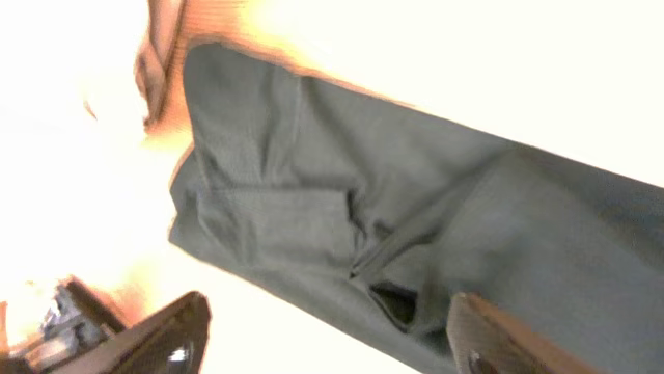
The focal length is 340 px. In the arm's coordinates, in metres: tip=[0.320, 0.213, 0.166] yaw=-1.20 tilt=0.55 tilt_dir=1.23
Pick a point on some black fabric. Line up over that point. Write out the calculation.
Black fabric: at (371, 208)
Going straight down, the gripper lands at: (421, 223)
Offset right in the picture: about -0.041 m
Offset up in the picture: about 0.006 m
Picture right, in the arm's axes = (cos(yaw), sin(yaw)) = (cos(-1.20), sin(-1.20)) = (0.362, -0.932)
Picture up, in the arm's axes = (-sin(yaw), cos(yaw)) = (0.932, 0.362)
Move = offset right * picture right + offset up * picture up = -0.041 * (0.362, -0.932) + 0.006 * (0.932, 0.362) = (-0.009, 0.040) m
New position = tip + move = (0.320, 0.213) + (-0.009, 0.040) = (0.311, 0.253) m
Distance to move = sqrt((-0.009)^2 + 0.040^2) = 0.041 m
Already lined up (within 0.02 m)? 0.041 >= 0.02, so no
